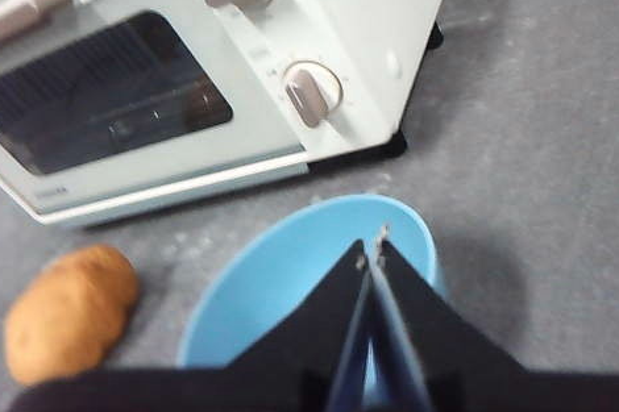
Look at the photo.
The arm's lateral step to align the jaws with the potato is 18 centimetres left.
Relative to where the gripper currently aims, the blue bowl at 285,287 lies 4 centimetres left and 11 centimetres down.
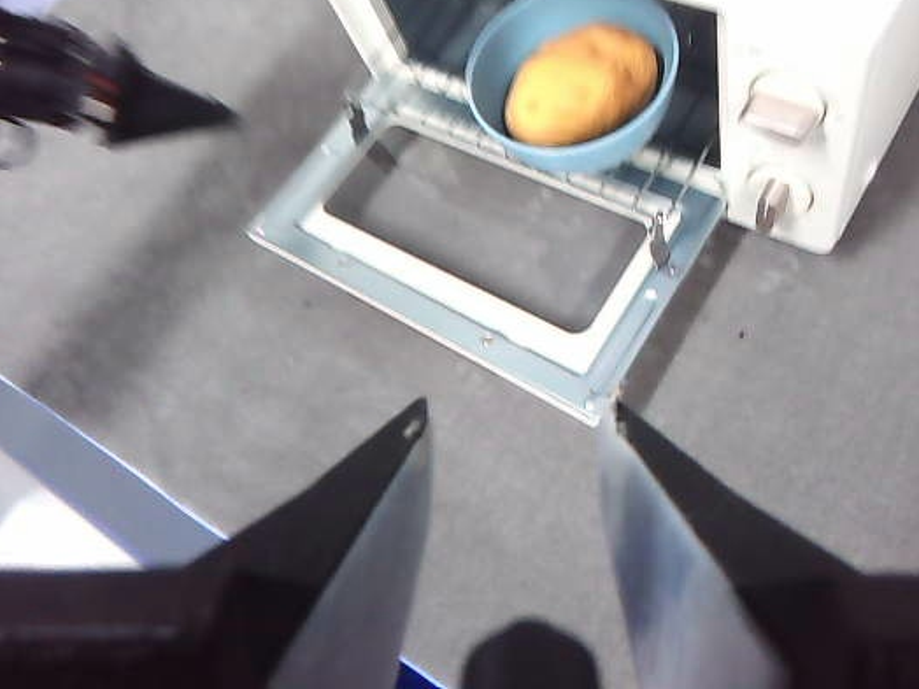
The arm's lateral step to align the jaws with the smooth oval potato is 4 centimetres right.
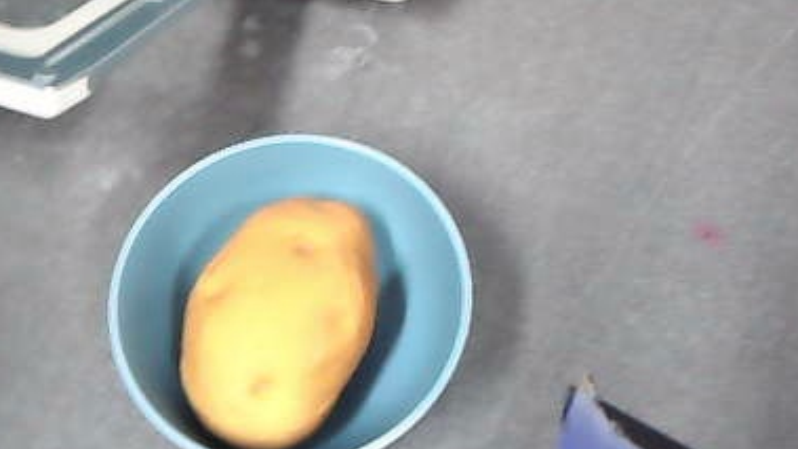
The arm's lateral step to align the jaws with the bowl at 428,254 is 6 centimetres right.
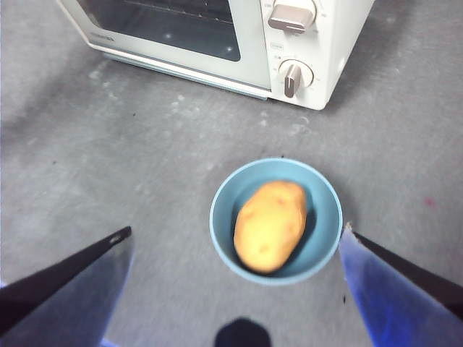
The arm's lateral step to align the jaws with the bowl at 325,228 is 9 centimetres right.
